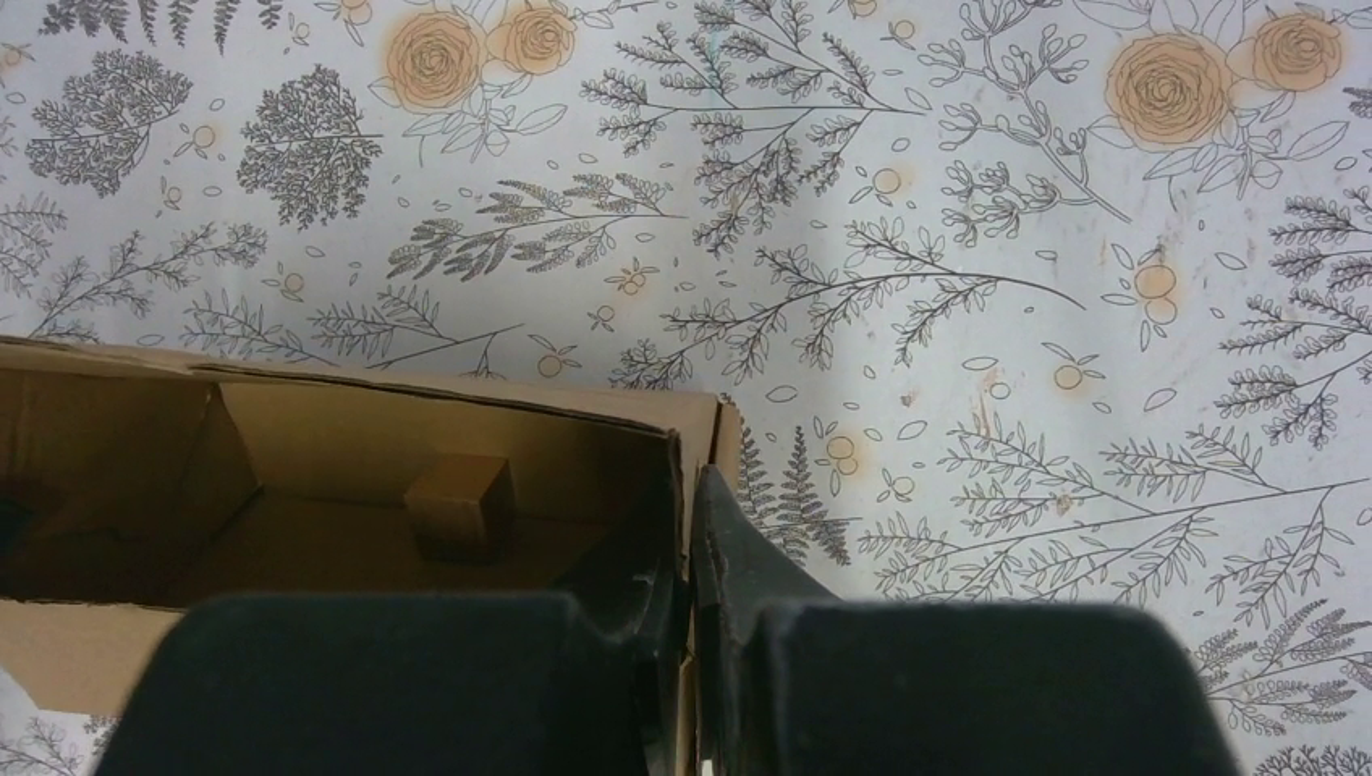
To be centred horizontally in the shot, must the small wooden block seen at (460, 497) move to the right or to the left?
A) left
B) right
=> B) right
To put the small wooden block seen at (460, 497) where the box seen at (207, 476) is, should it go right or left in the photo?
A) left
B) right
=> A) left
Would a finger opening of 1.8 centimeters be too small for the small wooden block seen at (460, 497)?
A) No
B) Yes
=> B) Yes
